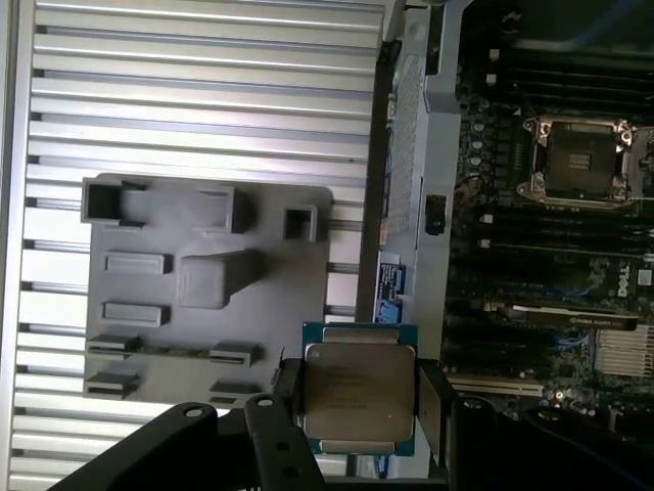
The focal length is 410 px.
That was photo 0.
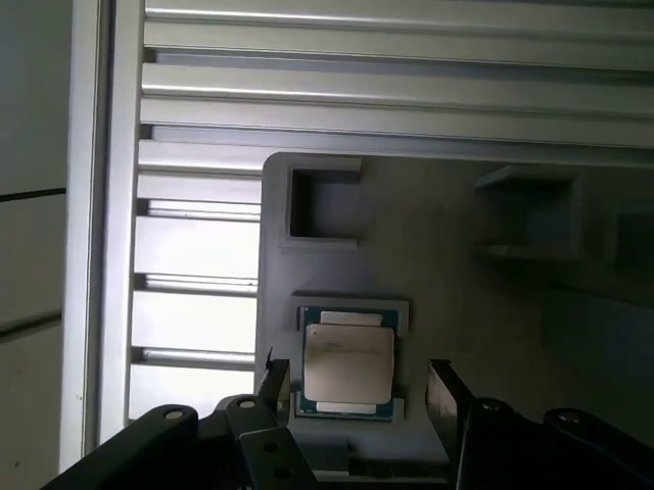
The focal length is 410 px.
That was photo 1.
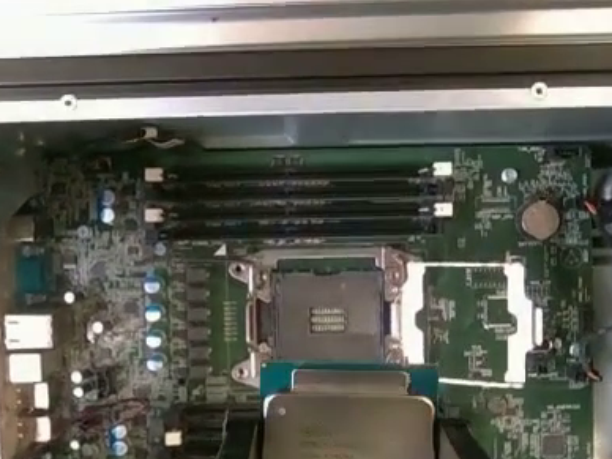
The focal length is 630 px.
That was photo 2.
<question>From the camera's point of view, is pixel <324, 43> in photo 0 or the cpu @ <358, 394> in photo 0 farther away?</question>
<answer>Pixel <324, 43> in photo 0</answer>
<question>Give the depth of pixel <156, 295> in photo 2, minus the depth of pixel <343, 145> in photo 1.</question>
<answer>4.9 in</answer>
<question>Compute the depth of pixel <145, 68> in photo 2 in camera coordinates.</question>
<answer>7.2 in</answer>
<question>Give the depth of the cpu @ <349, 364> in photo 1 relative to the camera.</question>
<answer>7.5 in</answer>
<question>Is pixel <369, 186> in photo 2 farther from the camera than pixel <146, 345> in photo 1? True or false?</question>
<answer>True</answer>
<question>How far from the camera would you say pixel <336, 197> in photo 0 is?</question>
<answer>14.6 in</answer>
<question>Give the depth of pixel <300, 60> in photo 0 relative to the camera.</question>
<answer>14.4 in</answer>
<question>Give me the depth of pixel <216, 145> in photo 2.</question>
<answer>13.1 in</answer>
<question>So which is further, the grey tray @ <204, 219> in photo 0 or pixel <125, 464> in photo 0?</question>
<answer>The grey tray @ <204, 219> in photo 0</answer>
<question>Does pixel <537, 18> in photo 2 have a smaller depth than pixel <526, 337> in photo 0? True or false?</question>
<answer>True</answer>
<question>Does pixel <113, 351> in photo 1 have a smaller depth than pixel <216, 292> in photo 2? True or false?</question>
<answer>True</answer>
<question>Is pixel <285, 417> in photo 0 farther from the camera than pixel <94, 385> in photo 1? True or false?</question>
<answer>False</answer>
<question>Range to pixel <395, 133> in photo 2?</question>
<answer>11.9 in</answer>
